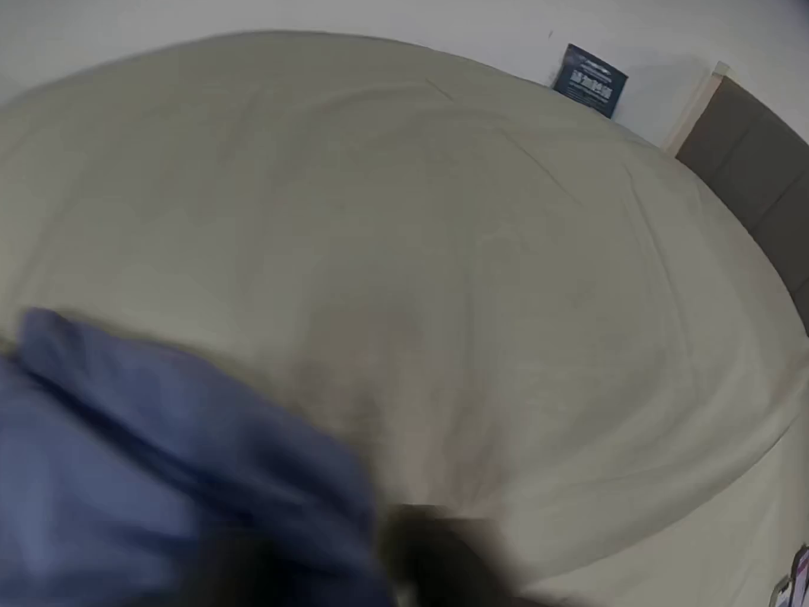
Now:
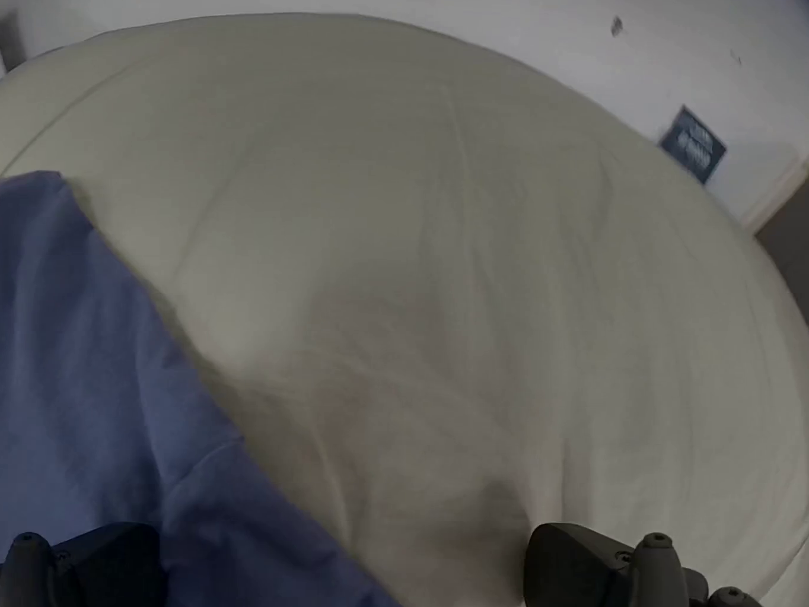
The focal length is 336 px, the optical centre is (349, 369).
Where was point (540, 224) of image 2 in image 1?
[299, 187]
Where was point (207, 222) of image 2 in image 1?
[72, 246]
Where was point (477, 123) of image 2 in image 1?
[280, 129]
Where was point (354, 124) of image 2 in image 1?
[177, 158]
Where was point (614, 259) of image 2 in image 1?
[381, 194]
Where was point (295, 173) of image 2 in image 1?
[126, 204]
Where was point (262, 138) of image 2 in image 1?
[115, 185]
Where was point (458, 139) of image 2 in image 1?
[253, 146]
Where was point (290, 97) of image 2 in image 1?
[143, 149]
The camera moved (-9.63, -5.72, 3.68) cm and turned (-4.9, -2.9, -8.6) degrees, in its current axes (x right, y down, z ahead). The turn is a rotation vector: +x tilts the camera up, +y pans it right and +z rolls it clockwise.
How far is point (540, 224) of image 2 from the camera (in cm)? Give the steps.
Same point in image 1: (299, 187)
Lens distortion: too large to triangulate
Depth ≈ 13.8 cm
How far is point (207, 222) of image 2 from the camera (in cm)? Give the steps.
Same point in image 1: (72, 246)
Lens distortion: too large to triangulate
Depth ≈ 12.1 cm
